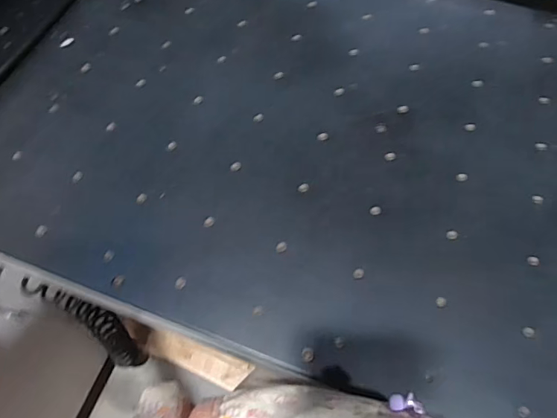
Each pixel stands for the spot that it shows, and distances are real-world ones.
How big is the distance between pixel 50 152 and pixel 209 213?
20.9 centimetres

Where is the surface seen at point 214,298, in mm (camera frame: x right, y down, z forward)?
(-64, 88, 448)

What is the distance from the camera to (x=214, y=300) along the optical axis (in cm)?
44.8

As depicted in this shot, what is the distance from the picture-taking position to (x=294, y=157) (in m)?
0.520

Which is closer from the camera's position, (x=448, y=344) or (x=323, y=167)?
(x=448, y=344)

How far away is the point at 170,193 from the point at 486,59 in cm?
44.7

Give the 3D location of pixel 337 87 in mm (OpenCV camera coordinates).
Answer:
(75, -156, 566)

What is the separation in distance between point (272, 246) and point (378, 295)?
11.6cm

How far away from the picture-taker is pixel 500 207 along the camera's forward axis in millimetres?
498

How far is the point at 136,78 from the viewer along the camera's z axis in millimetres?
567

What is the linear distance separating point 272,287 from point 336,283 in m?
0.065

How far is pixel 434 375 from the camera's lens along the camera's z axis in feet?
1.382

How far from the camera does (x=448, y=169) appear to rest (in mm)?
516

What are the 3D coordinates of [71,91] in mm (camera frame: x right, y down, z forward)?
(-266, -152, 557)

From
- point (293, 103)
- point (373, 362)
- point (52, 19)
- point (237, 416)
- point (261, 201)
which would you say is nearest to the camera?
point (237, 416)

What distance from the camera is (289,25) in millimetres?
617

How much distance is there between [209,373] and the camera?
3.810ft

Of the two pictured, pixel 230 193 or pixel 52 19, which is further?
pixel 52 19

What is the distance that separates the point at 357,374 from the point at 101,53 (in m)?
0.506

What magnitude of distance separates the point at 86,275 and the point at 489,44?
58.2 centimetres

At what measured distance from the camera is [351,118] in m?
0.547

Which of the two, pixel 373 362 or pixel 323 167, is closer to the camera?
pixel 373 362

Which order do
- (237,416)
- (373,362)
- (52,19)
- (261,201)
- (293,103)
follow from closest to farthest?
(237,416) → (373,362) → (261,201) → (293,103) → (52,19)
